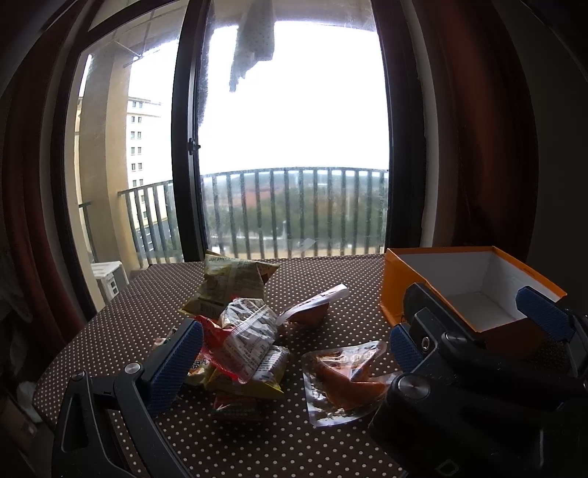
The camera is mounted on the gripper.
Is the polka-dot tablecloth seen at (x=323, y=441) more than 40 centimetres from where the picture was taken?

No

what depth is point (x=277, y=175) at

74.5 centimetres

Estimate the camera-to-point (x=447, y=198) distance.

63.2 centimetres

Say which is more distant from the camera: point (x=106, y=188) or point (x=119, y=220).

Point (x=119, y=220)

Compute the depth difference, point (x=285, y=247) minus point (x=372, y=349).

59.5 centimetres

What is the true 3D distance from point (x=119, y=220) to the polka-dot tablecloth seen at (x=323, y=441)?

262.7 centimetres

